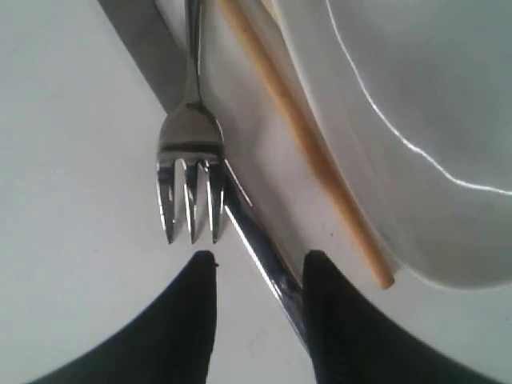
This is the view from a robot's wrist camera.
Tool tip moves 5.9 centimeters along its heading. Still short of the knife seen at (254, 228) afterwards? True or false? false
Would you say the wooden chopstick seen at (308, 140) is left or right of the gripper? From what I can see, right.
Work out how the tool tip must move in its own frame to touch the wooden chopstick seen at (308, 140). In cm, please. You'd move 1.9 centimeters right, 3.2 centimeters up and 4.3 centimeters forward.
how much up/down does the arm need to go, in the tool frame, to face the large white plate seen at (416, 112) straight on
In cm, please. Roughly 4.0 centimeters up.
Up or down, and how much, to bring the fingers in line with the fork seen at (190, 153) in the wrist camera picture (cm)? Just 2.9 centimeters up.
